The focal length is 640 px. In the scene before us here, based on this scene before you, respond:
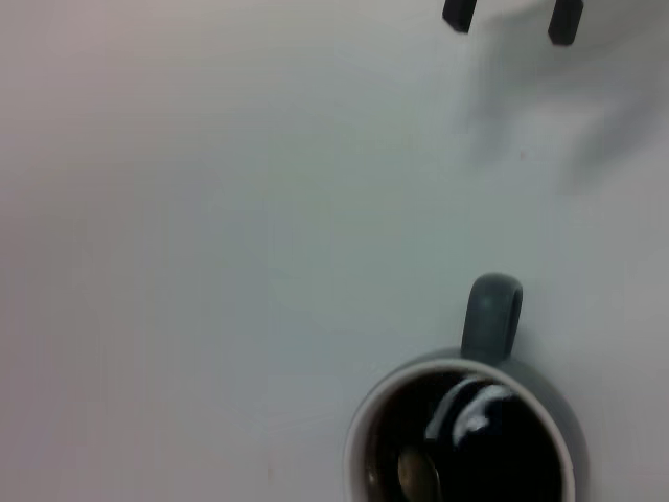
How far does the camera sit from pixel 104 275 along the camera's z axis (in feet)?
1.277

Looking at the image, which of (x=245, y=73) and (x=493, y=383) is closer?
(x=493, y=383)

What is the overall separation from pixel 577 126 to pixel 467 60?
67 millimetres

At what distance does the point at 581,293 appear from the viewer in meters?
0.300

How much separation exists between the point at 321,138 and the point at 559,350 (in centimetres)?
16.7

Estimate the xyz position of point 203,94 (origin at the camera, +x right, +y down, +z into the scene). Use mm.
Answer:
(-75, -97, 388)

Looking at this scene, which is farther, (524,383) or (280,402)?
(280,402)

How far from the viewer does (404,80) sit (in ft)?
1.138

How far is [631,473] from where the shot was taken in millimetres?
280

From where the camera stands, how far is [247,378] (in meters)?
0.347

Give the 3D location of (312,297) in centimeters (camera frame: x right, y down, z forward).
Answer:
(-0.8, 2.4, 34.2)

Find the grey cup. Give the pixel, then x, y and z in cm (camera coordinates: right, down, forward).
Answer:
(491, 315), at (6.3, 2.4, 24.4)

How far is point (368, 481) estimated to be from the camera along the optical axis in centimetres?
24.0

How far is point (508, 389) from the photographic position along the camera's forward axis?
232mm

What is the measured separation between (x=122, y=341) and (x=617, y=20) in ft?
1.040

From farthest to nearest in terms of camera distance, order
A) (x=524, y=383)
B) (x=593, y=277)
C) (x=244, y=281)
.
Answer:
(x=244, y=281) > (x=593, y=277) > (x=524, y=383)

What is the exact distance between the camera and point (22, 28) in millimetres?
447

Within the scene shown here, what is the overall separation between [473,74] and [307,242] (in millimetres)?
124
